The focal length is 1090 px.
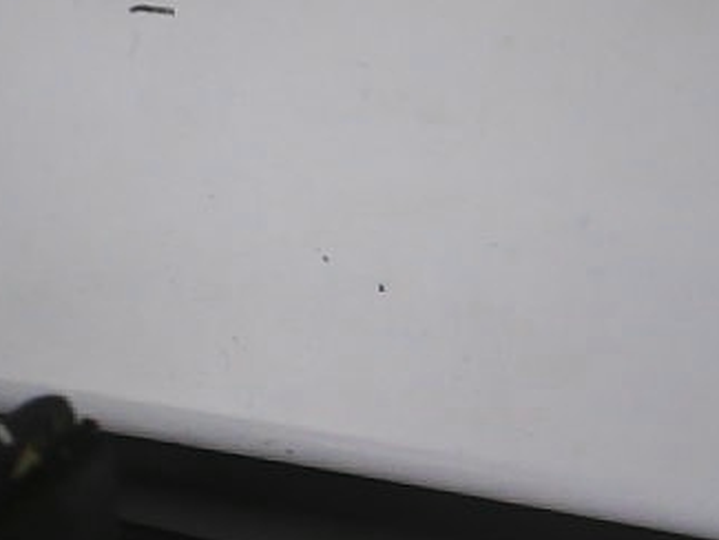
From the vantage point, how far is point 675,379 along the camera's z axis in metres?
0.332

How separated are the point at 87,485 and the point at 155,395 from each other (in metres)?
0.237

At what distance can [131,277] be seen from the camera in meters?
0.356

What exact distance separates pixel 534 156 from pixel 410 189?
0.042 m

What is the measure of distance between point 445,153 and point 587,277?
61 mm

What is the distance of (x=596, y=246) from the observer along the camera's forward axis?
1.126ft

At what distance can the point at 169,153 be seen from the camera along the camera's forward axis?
1.193 ft

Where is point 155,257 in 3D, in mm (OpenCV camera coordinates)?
(-65, -4, 356)

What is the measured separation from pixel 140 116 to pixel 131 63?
0.020 meters

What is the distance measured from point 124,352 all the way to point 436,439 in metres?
0.101

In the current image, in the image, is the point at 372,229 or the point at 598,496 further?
the point at 372,229

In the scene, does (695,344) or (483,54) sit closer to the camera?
(695,344)

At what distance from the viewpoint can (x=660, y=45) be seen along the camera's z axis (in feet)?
1.163

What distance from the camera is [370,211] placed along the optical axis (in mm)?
353

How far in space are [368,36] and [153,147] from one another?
8.0cm

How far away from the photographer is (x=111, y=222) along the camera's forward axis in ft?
1.181

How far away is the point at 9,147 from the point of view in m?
0.369

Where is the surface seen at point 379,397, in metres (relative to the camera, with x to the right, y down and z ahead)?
(0.006, 0.039, 0.341)

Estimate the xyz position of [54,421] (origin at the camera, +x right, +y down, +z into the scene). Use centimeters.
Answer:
(-2.9, 1.4, 10.7)

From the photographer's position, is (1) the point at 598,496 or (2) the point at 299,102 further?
(2) the point at 299,102

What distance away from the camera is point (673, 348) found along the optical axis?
1.097 feet
